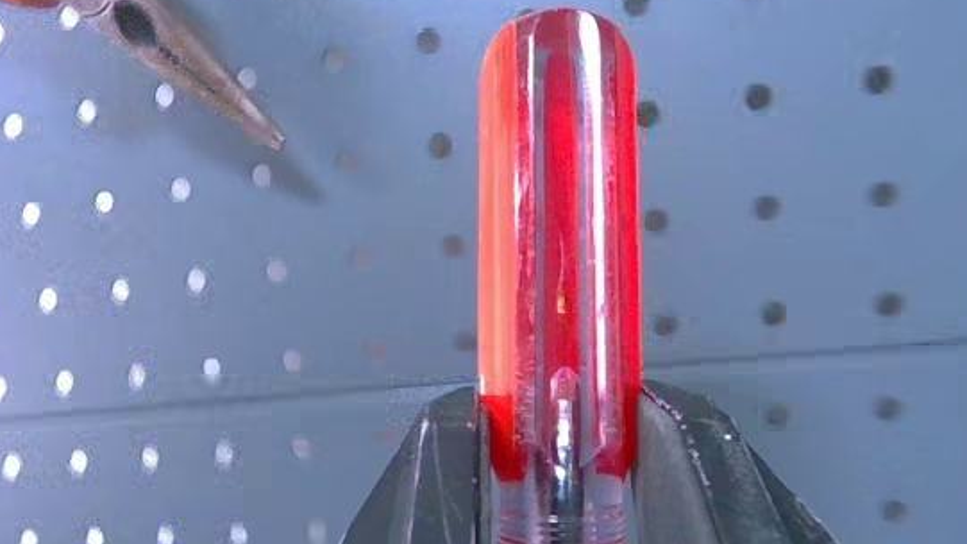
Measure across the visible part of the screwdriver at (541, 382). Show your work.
Actual size ≈ 2.3 cm
Opposite edges: (479, 383), (640, 381)
Size in pixels = √((640 − 479)² + (383 − 381)²) = 161 px
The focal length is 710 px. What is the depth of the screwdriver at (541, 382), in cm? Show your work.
Distance from the camera = focal length × actual size / size in pixels = 710 × 2.3 / 161 = 10.1 cm
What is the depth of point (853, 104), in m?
0.17
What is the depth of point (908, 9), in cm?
16.0
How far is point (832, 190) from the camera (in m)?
0.17
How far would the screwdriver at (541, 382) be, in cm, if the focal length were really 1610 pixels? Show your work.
Distance from the camera = focal length × actual size / size in pixels = 1610 × 2.3 / 161 = 23.0 cm
